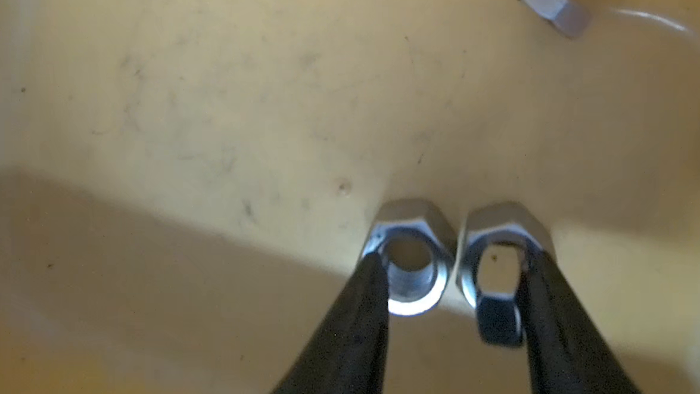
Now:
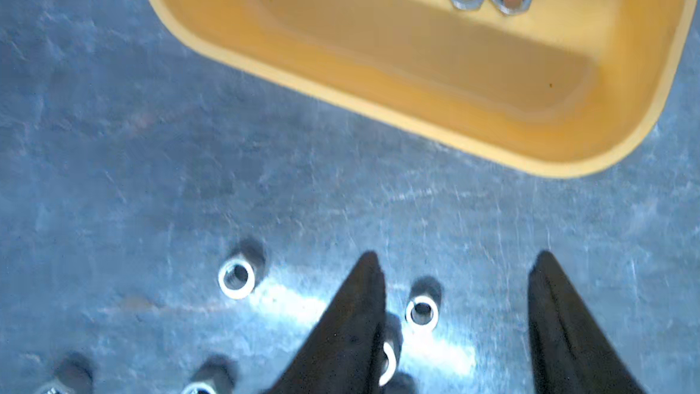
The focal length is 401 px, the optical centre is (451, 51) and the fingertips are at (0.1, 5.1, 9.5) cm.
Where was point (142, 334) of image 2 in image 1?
out of view
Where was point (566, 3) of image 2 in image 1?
[627, 259]
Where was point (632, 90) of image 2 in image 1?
out of view
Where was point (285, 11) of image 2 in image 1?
[71, 297]
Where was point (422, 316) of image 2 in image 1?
out of view
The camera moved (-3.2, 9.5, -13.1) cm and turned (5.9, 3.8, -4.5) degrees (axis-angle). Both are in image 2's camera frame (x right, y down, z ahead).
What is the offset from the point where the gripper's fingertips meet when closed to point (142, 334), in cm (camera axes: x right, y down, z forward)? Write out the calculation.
Same point in image 1: out of view, so can't triangulate
Depth ~ 23.4 cm
Right of the camera ~ -18.1 cm
Down from the camera ~ 15.5 cm
Offset = (right, down, depth) - fingertips = (-18.1, 15.5, 23.4) - (0.1, 5.1, 9.5) = (-18.2, 10.4, 13.9) cm
Would the fingertips close on that exact spot? no
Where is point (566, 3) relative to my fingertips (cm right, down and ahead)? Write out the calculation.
Same point in image 1: (627, 259)
Lens distortion: small
Corrected for the turn = (627, 259) rotated by (-5.9, -3.8, 4.5) degrees = (587, 321)
Parallax in y = 321 - 3 = 318 px
Pixels from centre = 321 - 51 = 270 px
Depth = (focal length * move down - pixels from centre * move ahead) / parallax = (401 * 9.5 - 270 * (-13.1)) / 318 = (3809.5 - (-3537)) / 318 = 7346.5 / 318 = 23.1 cm
Right of the camera ~ 6.6 cm
Down from the camera ~ -2.6 cm
Offset = (right, down, depth) - fingertips = (6.6, -2.6, 23.1) - (0.1, 5.1, 9.5) = (6.5, -7.7, 13.6) cm
Would the fingertips close on that exact spot? no
